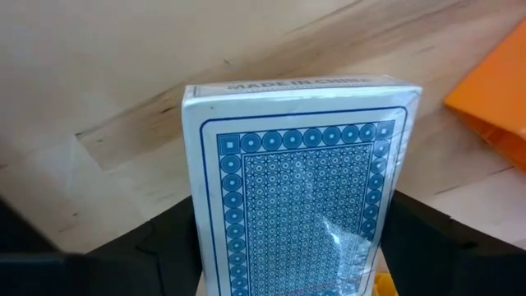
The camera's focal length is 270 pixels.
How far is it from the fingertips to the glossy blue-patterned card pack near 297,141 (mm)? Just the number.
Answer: 49
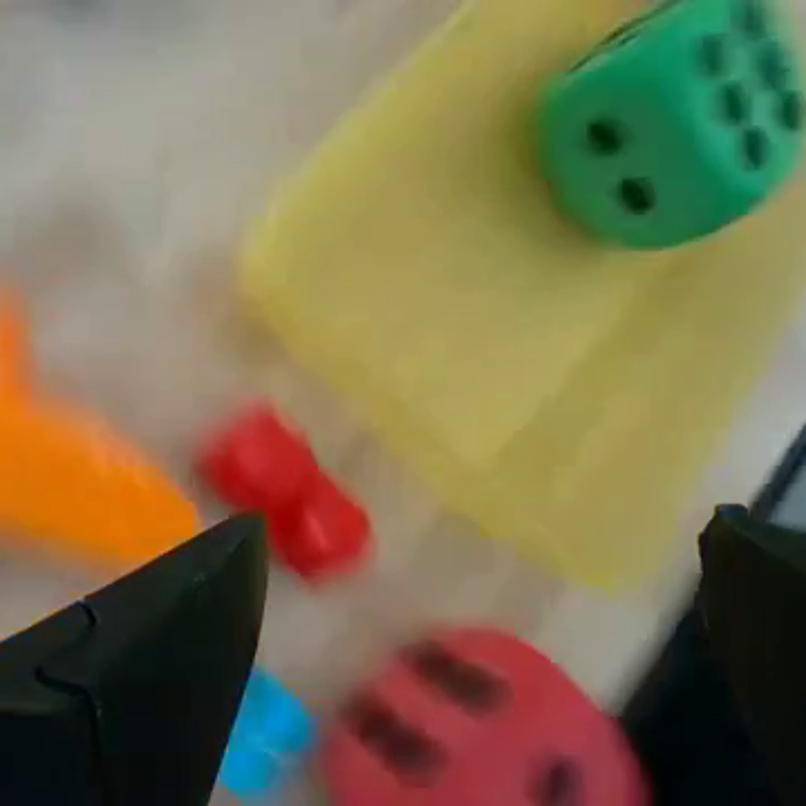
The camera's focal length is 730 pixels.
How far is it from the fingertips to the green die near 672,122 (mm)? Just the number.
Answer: 214
